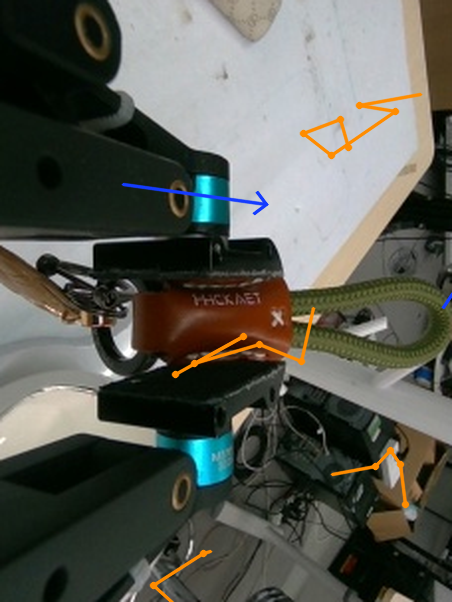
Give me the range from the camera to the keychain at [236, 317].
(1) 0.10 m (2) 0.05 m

(1) 0.10 m

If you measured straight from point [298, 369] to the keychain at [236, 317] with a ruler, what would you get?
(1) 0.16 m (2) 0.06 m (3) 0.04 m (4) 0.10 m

(1) 0.16 m

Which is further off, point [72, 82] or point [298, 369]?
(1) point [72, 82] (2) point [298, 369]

(2) point [298, 369]

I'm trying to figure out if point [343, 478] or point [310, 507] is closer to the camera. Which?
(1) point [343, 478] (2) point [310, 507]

(1) point [343, 478]

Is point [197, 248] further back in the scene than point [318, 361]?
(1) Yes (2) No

(2) No

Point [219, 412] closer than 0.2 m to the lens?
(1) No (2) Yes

(2) Yes

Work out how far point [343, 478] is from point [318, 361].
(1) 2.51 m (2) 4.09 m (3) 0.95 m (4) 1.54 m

(4) 1.54 m

